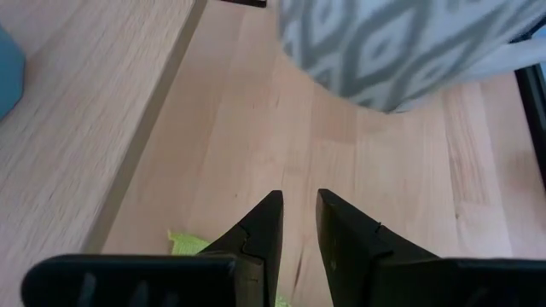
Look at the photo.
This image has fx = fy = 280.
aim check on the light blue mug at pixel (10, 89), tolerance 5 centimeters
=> Nope
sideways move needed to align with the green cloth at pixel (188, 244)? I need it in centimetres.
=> 8.1 centimeters left
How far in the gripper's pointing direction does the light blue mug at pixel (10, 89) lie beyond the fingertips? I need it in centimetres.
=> About 0.8 centimeters
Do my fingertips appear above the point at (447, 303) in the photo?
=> Yep
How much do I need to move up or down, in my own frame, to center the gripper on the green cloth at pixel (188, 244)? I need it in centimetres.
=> 8.9 centimeters down
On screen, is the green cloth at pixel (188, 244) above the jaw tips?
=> Nope
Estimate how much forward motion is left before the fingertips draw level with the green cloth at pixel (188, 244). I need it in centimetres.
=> About 8.9 centimeters
